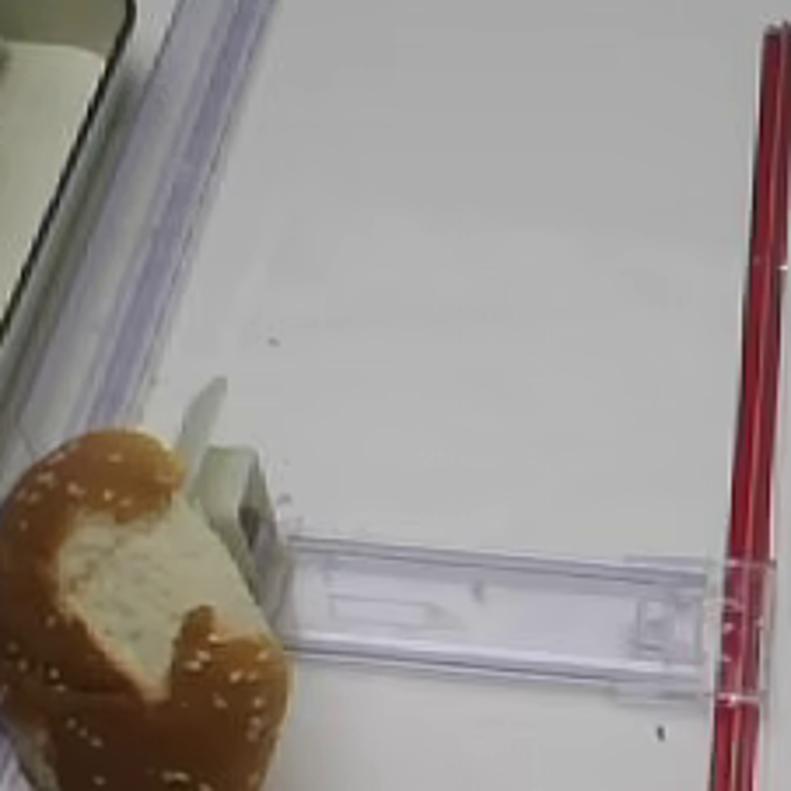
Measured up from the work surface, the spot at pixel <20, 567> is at 5.8 centimetres.
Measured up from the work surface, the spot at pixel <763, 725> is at 0.0 centimetres.
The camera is 33.2 centimetres above the work surface.
